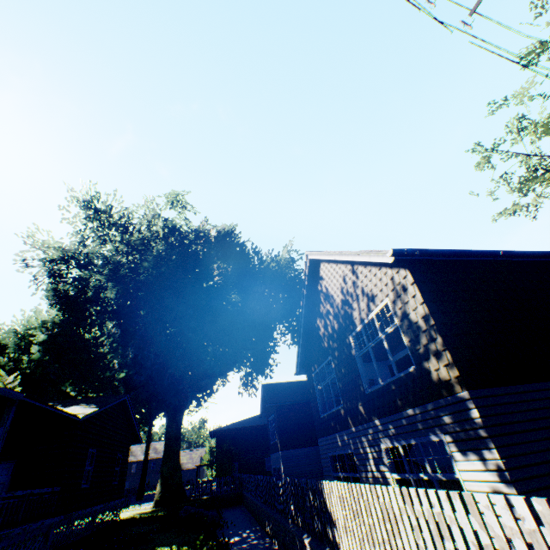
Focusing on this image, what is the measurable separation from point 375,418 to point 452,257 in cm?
543

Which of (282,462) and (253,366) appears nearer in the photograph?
(282,462)

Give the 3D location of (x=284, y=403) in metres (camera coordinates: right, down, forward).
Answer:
(0.76, 10.85, 23.22)

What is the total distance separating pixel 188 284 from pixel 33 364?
144 ft

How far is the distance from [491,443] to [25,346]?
3196cm

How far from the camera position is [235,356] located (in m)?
29.5

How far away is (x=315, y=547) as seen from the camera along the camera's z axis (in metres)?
6.69

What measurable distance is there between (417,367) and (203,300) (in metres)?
21.4

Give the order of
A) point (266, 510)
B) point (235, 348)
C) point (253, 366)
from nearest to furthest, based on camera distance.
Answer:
point (266, 510), point (235, 348), point (253, 366)

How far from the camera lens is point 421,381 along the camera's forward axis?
6.77 meters

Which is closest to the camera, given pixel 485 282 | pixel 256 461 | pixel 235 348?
pixel 485 282

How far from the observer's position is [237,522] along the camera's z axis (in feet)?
57.5

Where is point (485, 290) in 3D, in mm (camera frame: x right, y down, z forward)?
(5598, 399, 7297)

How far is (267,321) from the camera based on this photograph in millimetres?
34500

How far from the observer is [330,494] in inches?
243

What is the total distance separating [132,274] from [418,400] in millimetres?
26787

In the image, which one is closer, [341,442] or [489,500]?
[489,500]

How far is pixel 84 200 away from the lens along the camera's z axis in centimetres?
2578

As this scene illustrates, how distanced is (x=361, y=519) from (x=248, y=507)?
2097 cm

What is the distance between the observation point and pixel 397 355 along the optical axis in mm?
15570

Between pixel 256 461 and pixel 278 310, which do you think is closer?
pixel 278 310

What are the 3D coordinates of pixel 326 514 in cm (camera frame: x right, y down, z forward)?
(120, 550, 632)

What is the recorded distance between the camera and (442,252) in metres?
7.23
